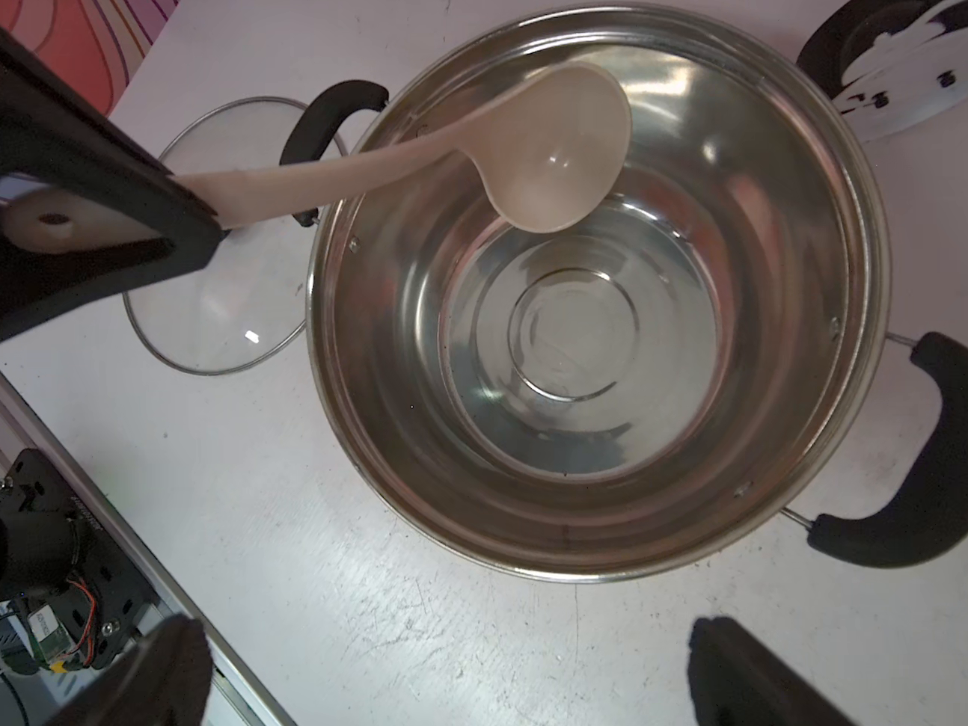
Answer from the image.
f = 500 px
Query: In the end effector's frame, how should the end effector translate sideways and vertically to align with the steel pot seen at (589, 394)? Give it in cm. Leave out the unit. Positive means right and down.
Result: [8.7, 8.3]
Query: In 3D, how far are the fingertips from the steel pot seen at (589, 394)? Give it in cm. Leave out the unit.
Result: 26.2
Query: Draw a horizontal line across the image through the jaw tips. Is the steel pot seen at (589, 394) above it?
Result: yes
